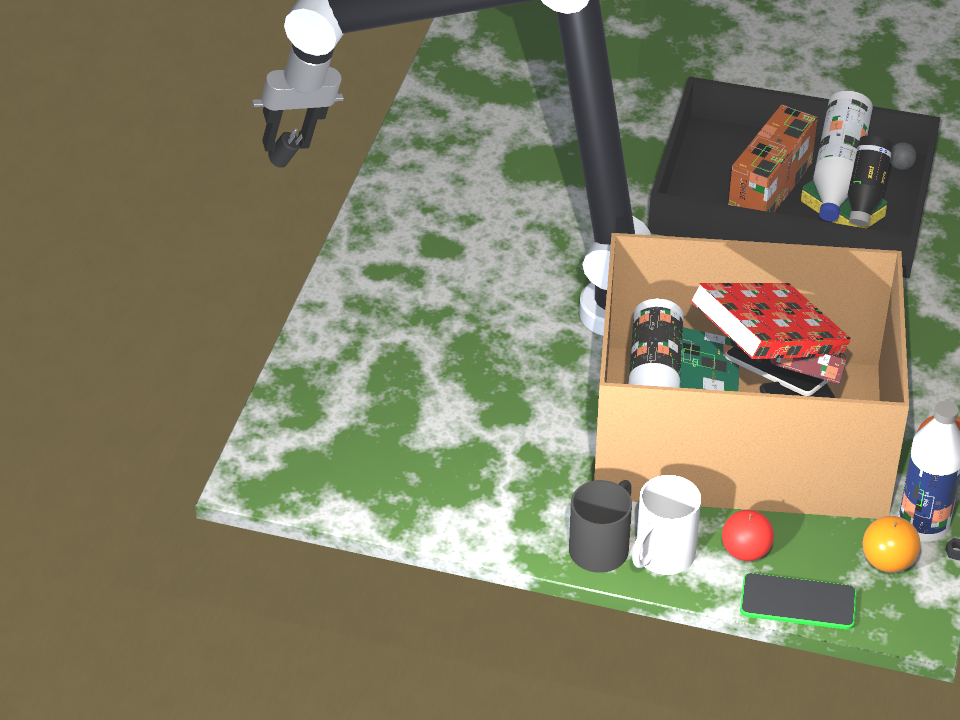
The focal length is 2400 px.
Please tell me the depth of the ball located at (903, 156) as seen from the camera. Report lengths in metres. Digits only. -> 3.7
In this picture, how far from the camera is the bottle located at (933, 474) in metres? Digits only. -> 3.1
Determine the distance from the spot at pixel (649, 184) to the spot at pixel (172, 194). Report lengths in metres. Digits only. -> 1.3
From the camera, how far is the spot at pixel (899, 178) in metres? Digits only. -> 3.8
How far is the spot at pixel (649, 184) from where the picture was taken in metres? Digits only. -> 3.7
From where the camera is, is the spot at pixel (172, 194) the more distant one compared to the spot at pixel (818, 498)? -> yes
